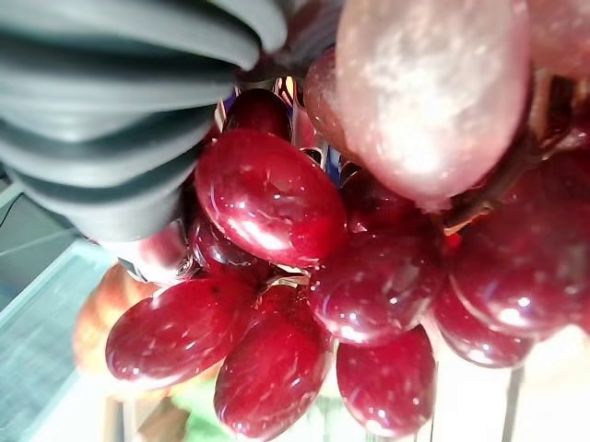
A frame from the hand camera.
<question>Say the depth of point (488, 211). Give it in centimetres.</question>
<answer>6.4 cm.</answer>
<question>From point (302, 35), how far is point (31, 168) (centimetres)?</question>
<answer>6.2 cm.</answer>
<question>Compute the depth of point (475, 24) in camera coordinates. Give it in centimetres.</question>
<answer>4.2 cm.</answer>
